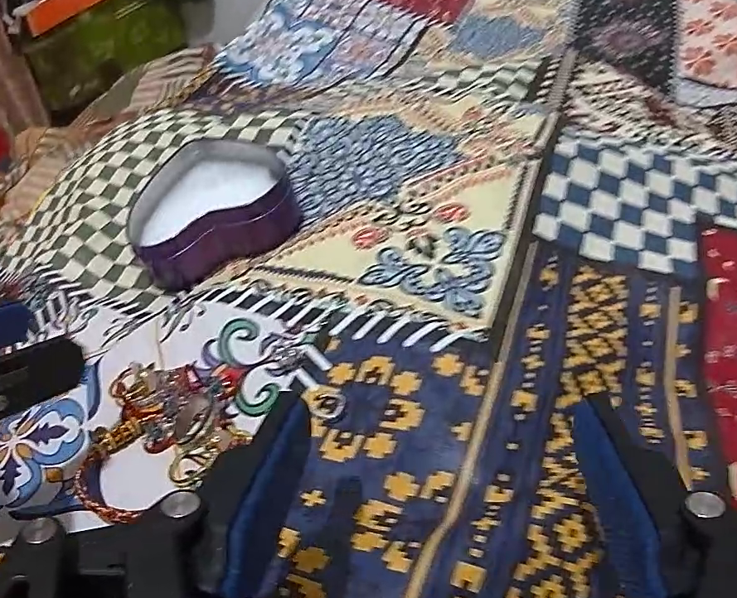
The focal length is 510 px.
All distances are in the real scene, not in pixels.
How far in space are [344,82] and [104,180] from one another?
0.26 meters

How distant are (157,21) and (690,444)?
1.86 meters

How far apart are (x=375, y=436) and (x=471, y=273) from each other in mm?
87

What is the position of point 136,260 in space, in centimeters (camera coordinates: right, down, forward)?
(-14.9, -2.3, 30.4)

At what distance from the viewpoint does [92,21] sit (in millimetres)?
1245

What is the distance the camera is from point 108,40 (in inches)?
52.06

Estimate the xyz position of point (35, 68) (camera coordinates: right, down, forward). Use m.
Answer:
(-1.219, -0.784, 1.406)

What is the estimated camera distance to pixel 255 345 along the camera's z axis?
7.91 inches

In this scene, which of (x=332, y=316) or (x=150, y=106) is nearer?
(x=332, y=316)

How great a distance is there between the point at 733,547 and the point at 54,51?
1879mm

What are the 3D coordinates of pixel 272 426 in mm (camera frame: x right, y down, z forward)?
(-20, 26, 103)

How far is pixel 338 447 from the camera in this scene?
15.8 centimetres

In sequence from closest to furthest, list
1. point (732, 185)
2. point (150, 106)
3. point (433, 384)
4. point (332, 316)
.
point (433, 384) → point (332, 316) → point (732, 185) → point (150, 106)

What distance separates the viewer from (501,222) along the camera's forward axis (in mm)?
227

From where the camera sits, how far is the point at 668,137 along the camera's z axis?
308 mm

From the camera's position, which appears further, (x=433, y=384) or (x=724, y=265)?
(x=724, y=265)

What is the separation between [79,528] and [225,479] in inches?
3.72

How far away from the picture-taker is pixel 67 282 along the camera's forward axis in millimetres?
290

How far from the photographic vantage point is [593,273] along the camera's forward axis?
0.713ft

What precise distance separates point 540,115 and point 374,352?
7.96 inches

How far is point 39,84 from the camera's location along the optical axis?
4.822ft

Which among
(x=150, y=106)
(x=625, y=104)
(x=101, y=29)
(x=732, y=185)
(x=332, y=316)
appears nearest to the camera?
(x=332, y=316)
